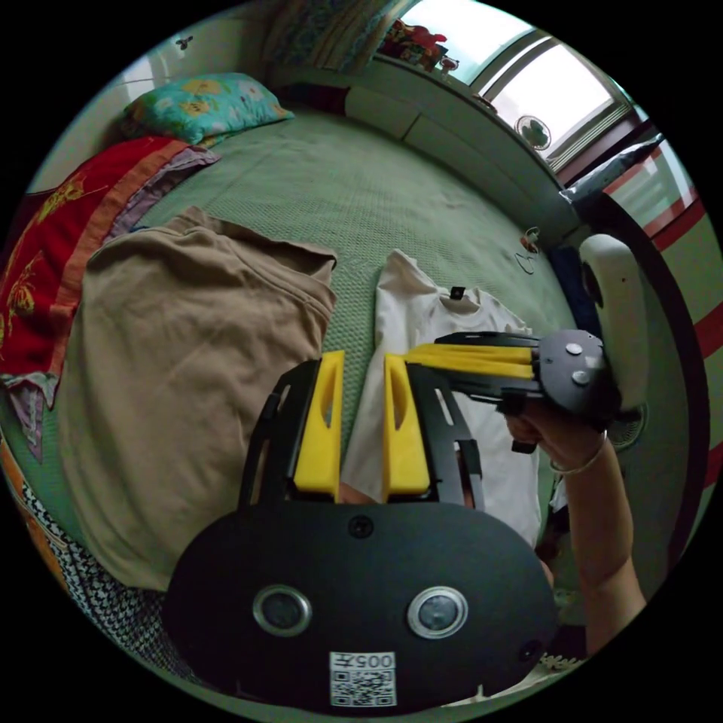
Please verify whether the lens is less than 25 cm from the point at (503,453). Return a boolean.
False
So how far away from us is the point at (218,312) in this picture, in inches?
6.7 in
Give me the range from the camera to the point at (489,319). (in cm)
43.3 cm
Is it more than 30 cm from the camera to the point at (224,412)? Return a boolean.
False
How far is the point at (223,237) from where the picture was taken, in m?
0.175 m
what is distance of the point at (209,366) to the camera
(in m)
0.161 m
